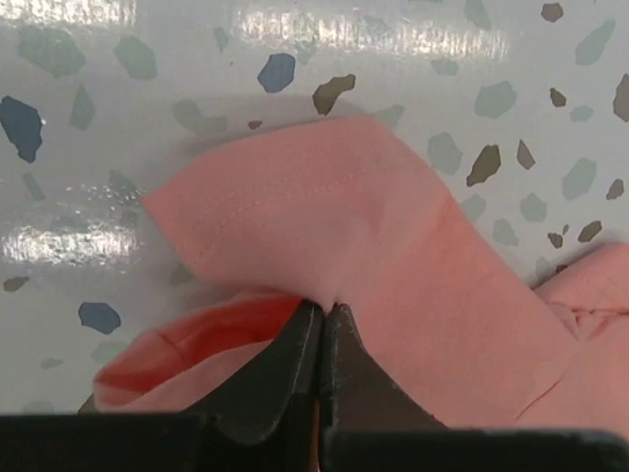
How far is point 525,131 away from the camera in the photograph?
8.67 inches

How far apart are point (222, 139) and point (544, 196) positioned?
14.3 cm

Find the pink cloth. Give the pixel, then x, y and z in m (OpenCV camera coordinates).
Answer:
(375, 261), at (0.022, 0.009, 0.190)

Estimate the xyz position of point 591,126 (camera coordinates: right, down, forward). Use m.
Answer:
(0.125, -0.049, 0.226)

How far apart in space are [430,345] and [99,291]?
5.21 inches

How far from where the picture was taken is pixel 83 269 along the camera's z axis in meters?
0.201

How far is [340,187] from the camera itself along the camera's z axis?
18.3 cm

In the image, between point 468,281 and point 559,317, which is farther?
point 559,317

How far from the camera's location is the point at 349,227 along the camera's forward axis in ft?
0.581

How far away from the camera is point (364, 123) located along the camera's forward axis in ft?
0.623

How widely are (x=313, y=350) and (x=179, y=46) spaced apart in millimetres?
128

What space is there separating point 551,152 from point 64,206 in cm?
19.8

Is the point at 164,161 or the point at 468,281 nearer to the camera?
the point at 164,161

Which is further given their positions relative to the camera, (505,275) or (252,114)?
(505,275)

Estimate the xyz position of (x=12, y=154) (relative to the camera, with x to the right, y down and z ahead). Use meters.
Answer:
(-0.102, -0.028, 0.185)

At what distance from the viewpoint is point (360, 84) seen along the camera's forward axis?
0.201m

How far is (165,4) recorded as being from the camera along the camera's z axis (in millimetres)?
181

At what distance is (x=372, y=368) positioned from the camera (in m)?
0.094
